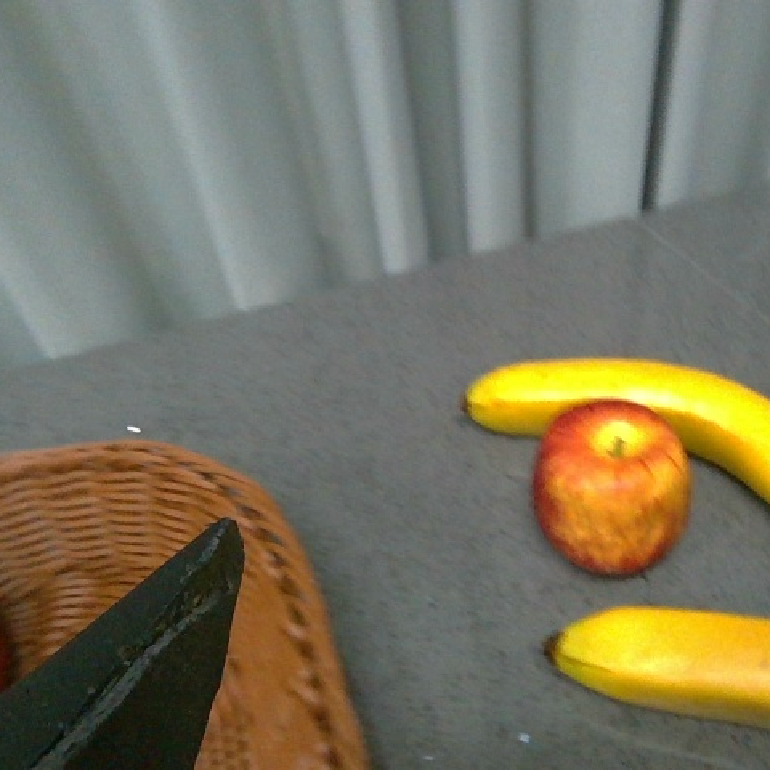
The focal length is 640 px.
<question>If the image were rotated by two quarter turns, would the long banana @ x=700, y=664 sit on the left or right?
A. right
B. left</question>
<answer>B.</answer>
<question>Would the test x < width / 2 evaluate to true for the long banana?
A. no
B. yes</question>
<answer>A.</answer>
<question>Measuring x from the photo's centre, increasing to the left, is the apple basket @ x=44, y=533's horizontal error negative or positive?
A. negative
B. positive</question>
<answer>B.</answer>
